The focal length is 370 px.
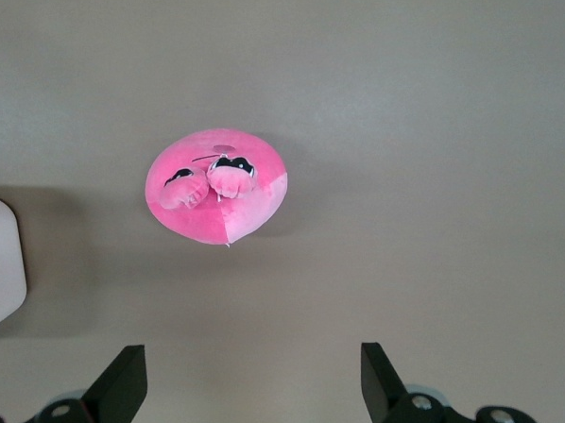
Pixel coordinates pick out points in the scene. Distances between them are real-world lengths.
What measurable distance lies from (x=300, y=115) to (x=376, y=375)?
471 mm

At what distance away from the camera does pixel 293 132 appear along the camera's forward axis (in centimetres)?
55.8

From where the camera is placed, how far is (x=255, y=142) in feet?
1.594

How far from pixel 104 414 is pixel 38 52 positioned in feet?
1.965

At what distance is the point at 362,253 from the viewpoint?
0.592 metres

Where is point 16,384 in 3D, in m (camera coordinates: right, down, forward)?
(-0.469, 0.306, 0.629)

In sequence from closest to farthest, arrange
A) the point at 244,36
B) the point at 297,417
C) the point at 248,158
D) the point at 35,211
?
the point at 248,158, the point at 244,36, the point at 35,211, the point at 297,417

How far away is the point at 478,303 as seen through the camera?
60.7 centimetres

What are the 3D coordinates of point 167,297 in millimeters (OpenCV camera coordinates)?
(-191, 144, 603)

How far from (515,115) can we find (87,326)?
2.514 feet

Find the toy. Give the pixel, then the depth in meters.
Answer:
(217,185), 0.389 meters

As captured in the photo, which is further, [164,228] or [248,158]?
[164,228]

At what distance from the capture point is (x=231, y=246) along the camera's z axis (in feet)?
1.933

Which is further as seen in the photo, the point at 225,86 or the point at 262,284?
the point at 262,284

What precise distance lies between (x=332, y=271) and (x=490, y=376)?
0.341m

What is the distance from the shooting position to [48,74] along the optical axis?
1.774ft

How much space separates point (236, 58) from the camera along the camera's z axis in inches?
21.20

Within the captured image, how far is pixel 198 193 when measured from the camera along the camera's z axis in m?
0.386
